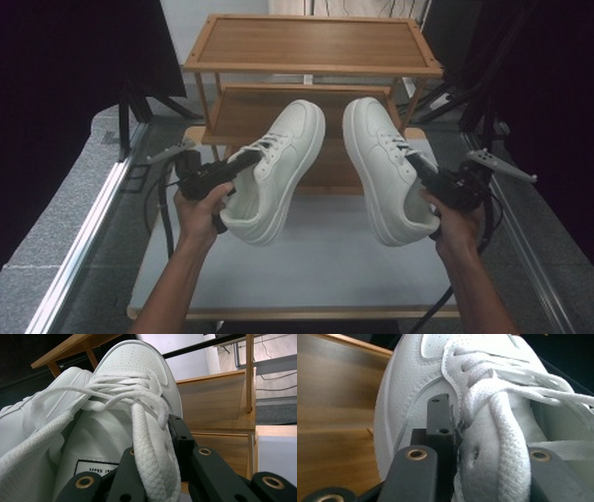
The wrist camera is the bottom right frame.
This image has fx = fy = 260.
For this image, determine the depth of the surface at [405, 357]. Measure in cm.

17.0

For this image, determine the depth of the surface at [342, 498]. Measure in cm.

6.2

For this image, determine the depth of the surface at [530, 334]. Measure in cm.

123.4

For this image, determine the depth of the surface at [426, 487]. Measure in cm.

6.4

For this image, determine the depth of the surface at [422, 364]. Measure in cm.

16.1

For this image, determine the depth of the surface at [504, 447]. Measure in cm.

7.6

